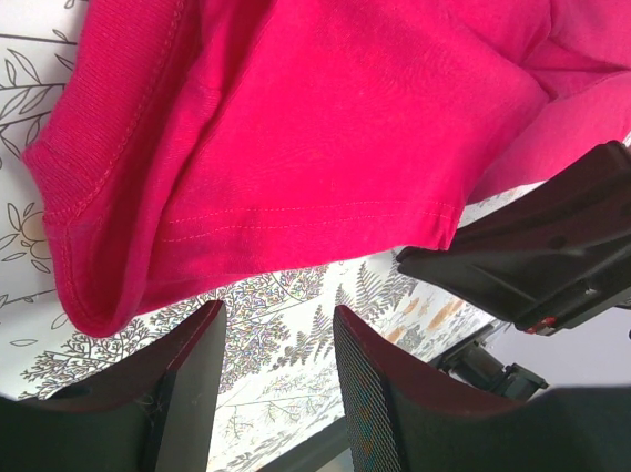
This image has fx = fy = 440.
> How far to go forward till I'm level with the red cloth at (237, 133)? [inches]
About 0.8in, forward only.
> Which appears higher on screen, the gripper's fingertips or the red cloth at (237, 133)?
In the picture, the red cloth at (237, 133) appears higher than the gripper's fingertips.
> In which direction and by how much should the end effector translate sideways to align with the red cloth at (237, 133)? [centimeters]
Probably 1.0cm left.
